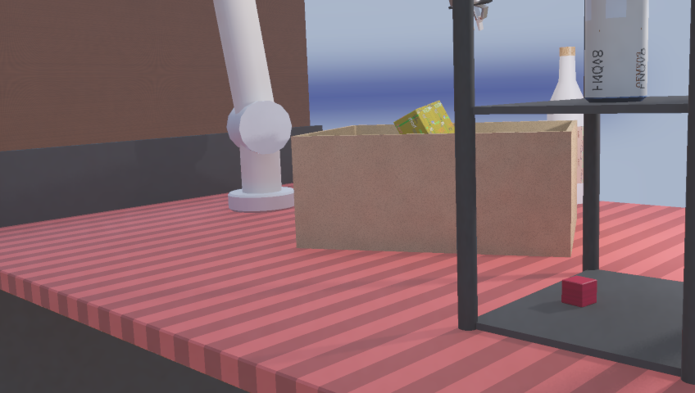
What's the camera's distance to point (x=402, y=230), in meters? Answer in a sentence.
Along the camera's viewing axis, point (x=402, y=230) is 1.069 metres out.

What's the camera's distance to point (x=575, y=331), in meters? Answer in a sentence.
Along the camera's viewing axis, point (x=575, y=331) is 0.682 metres out.

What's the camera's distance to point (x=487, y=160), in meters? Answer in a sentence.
Along the camera's viewing axis, point (x=487, y=160) is 1.016 metres out.

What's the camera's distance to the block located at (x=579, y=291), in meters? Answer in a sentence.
Along the camera's viewing axis, the block located at (x=579, y=291) is 0.752 metres out.

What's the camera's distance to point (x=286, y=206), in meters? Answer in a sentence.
Along the camera's viewing axis, point (x=286, y=206) is 1.496 metres out.

